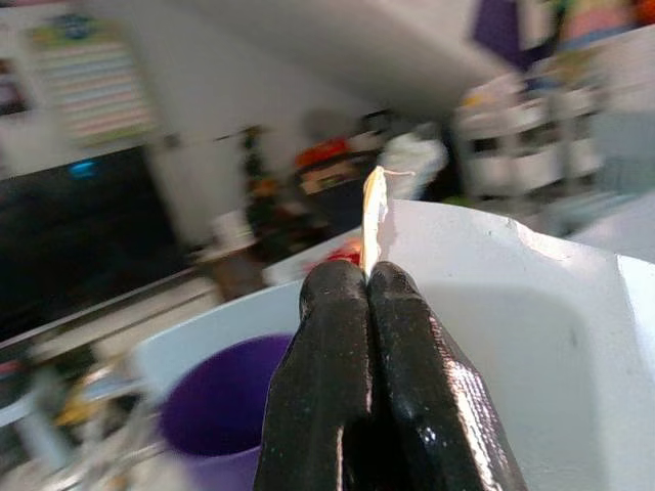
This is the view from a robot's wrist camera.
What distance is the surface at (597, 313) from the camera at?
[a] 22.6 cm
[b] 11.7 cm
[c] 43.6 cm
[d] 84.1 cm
[b]
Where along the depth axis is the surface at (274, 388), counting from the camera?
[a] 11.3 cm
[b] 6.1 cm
[b]
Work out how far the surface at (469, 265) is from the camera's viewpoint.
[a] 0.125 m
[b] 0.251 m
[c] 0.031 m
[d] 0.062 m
[a]
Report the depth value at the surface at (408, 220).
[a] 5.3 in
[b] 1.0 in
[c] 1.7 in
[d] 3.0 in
[a]
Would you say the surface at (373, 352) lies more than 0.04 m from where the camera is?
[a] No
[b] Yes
[b]
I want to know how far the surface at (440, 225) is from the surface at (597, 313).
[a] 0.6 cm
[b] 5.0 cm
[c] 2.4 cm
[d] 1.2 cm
[b]
